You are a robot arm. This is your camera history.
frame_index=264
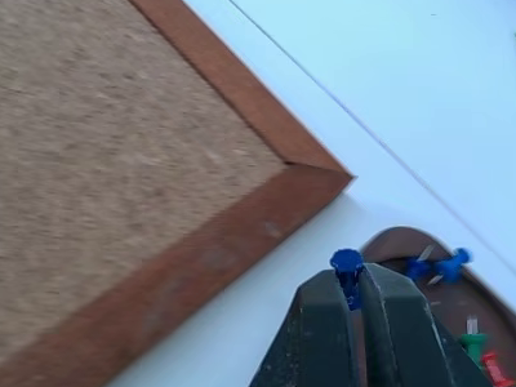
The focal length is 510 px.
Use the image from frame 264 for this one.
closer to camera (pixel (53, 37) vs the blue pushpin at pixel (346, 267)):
the blue pushpin at pixel (346, 267)
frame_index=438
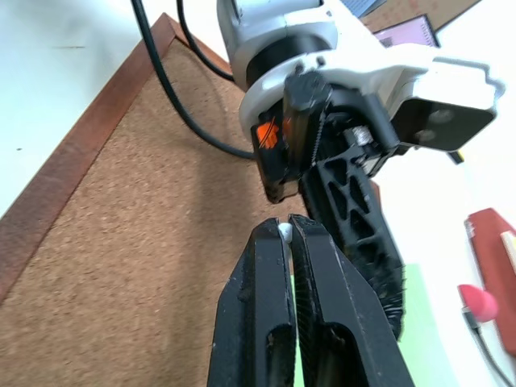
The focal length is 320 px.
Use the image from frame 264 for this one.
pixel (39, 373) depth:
12.4 cm
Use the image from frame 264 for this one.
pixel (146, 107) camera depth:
17.7 cm
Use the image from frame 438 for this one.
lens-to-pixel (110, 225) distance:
15.4 cm
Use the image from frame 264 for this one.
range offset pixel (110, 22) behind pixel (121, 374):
5.1 cm
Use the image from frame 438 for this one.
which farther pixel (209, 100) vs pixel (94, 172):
pixel (209, 100)
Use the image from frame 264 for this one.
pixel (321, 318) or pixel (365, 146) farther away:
pixel (365, 146)
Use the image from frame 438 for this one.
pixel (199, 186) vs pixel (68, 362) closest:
pixel (68, 362)
